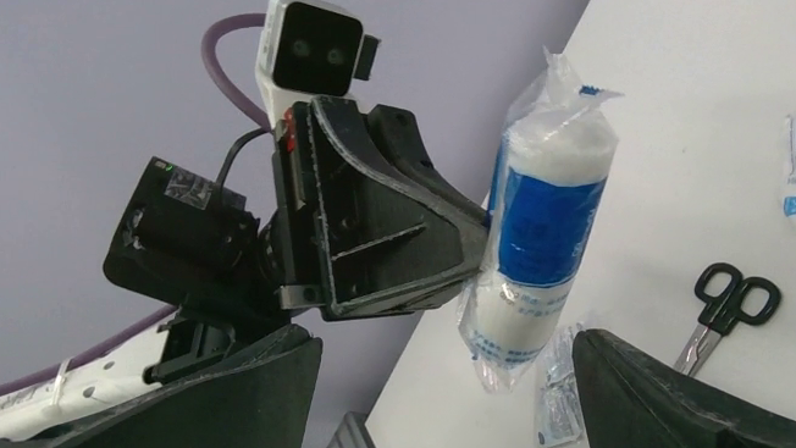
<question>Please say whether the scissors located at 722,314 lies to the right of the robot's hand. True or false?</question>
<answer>True.</answer>
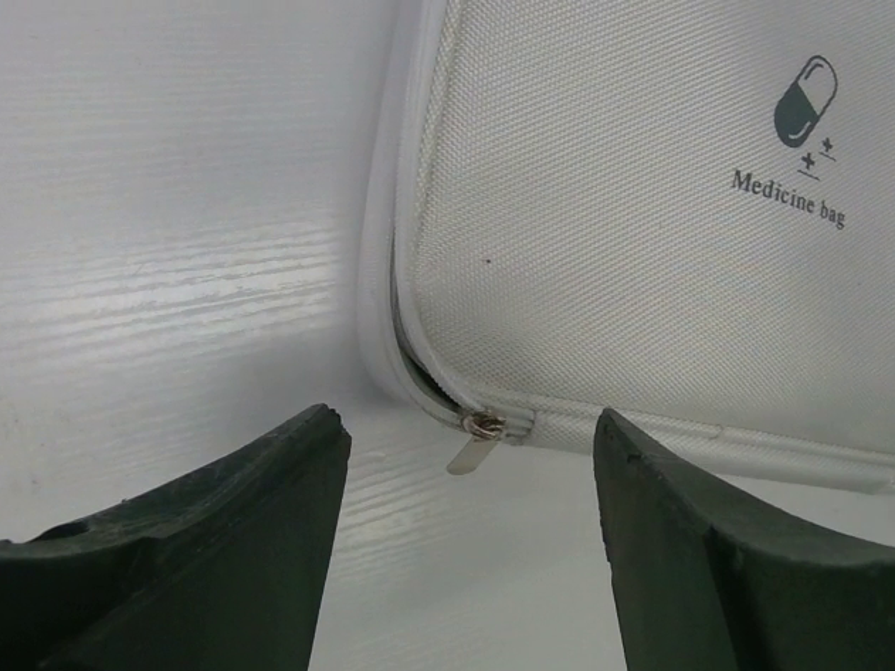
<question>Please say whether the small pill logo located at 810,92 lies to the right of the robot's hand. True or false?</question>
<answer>True.</answer>
